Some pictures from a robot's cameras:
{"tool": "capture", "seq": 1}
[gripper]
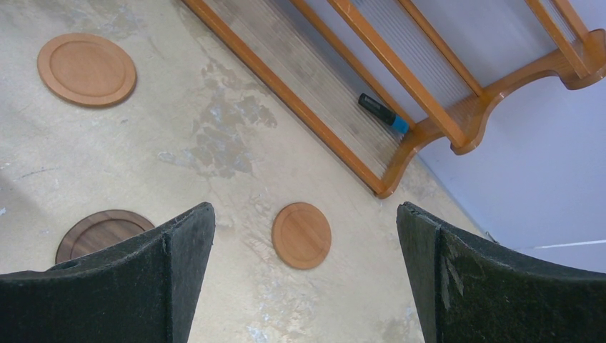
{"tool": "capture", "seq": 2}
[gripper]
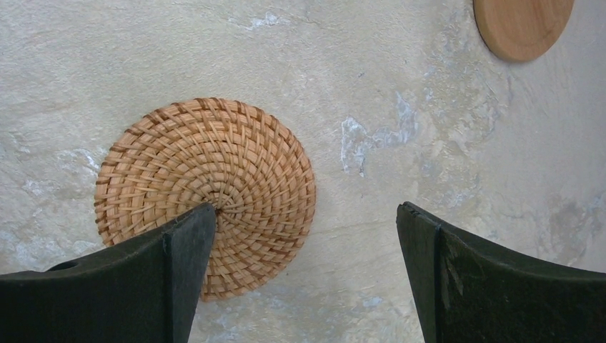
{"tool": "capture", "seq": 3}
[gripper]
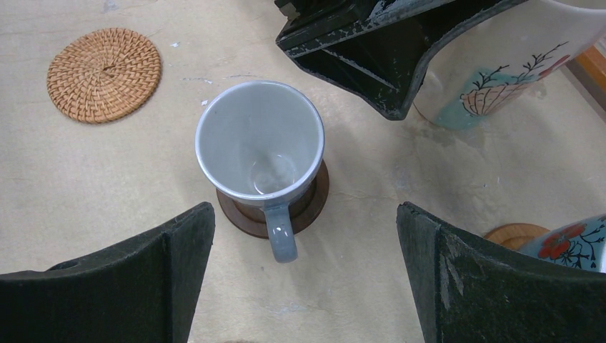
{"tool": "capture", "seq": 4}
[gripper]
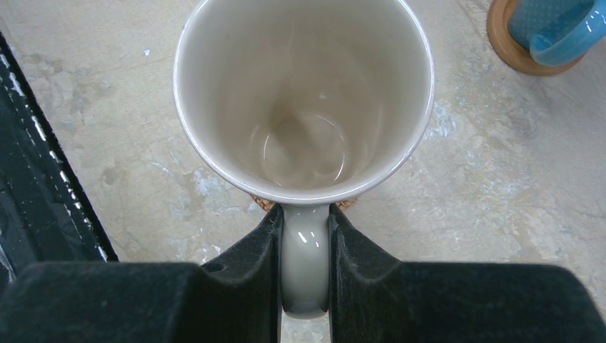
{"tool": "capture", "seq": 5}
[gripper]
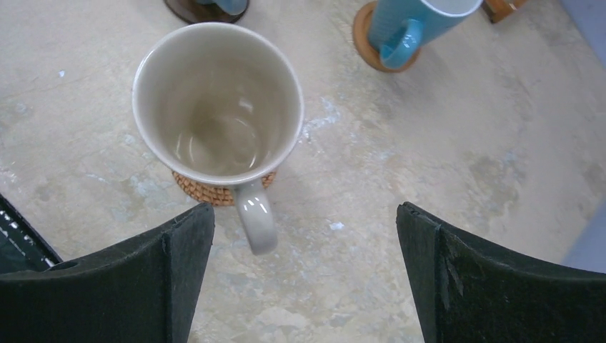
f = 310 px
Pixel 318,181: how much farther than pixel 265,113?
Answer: ~3.5 inches
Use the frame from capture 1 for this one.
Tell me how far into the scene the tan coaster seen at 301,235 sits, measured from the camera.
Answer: ~16.5 inches
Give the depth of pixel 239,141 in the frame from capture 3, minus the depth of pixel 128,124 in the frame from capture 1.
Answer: -5.6 inches
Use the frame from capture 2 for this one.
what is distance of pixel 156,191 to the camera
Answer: ~5.7 inches
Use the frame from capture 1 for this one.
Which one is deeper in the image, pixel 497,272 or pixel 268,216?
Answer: pixel 268,216
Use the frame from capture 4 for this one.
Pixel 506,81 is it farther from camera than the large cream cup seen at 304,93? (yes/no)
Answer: yes
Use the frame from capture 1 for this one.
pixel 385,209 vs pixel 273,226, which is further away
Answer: pixel 385,209
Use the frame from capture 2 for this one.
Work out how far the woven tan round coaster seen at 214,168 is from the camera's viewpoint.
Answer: ~6.0 inches
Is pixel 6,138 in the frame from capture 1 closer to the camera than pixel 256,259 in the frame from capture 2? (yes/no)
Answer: no
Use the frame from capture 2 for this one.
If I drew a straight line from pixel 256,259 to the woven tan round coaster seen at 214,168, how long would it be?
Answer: ~2.2 inches
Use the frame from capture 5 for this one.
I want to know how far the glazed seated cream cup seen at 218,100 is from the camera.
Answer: ~9.9 inches
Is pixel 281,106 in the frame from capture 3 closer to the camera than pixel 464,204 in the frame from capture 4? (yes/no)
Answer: yes
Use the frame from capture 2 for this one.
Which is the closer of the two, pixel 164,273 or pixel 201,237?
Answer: pixel 164,273
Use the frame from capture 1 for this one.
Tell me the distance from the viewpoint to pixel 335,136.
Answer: ~19.0 inches
